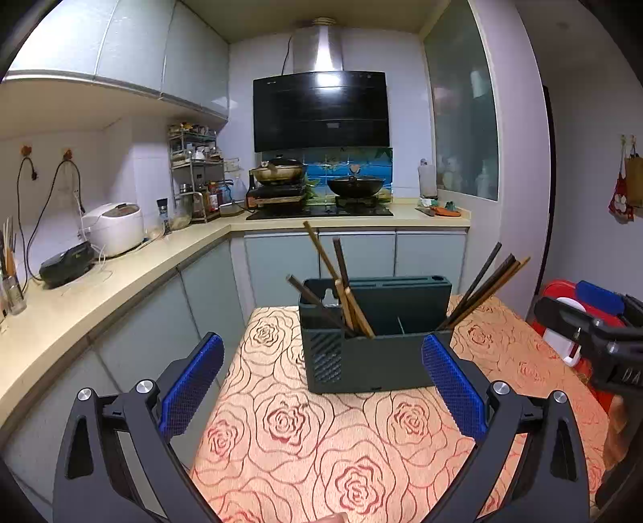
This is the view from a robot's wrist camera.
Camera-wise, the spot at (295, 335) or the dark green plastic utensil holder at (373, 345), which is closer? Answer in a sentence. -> That's the dark green plastic utensil holder at (373, 345).
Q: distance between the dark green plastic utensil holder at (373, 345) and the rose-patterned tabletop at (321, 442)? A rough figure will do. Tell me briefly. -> Roughly 15cm in a straight line.
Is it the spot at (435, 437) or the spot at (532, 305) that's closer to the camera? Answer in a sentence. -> The spot at (435, 437) is closer.
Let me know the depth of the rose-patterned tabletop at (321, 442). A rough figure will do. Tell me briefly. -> Somewhere near 26cm.
